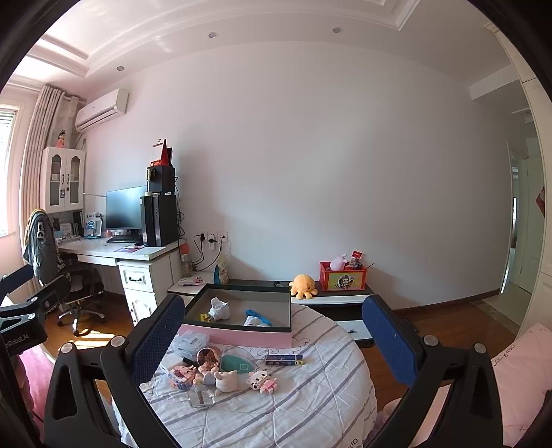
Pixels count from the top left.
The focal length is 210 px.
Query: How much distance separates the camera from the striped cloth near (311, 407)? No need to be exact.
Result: 0.3 m
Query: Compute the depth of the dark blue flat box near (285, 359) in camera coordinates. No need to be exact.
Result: 0.4 m
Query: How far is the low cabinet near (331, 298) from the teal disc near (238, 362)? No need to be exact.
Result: 1.1 m
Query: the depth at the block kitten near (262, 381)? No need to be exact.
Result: 0.3 m
